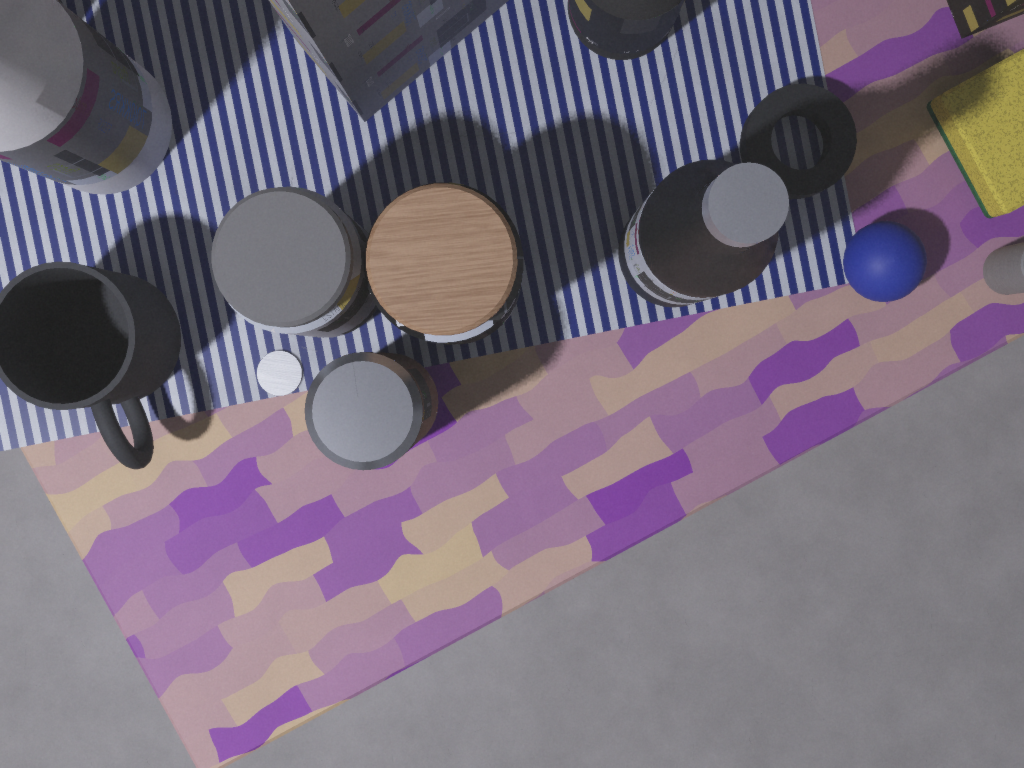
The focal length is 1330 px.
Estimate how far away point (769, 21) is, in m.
0.723
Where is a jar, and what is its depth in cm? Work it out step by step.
Pixel: (444, 263)
Edges: (365, 249), (522, 275)
Apparent size = sqrt((522 - 365)^2 + (275 - 249)^2) = 159 px
Actual size: about 7.2 cm
Distance = focal length * actual size / apparent size = 1330 * 7.2 / 159 = 60.2 cm
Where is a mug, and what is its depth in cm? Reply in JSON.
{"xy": [88, 347], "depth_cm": 72.2}
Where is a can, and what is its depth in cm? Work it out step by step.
Pixel: (370, 408)
Edges: (371, 352), (371, 469)
Apparent size = 469 - 352 = 117 px
Actual size: about 5.2 cm
Distance = focal length * actual size / apparent size = 1330 * 5.2 / 117 = 59.1 cm
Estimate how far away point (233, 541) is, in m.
0.729
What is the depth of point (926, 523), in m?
1.480
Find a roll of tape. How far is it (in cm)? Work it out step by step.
Pixel: (828, 124)
Edges: (758, 104), (845, 172)
Apparent size = sqrt((845 - 758)^2 + (172 - 104)^2) = 110 px
Actual size: about 5.9 cm
Distance = focal length * actual size / apparent size = 1330 * 5.9 / 110 = 71.3 cm
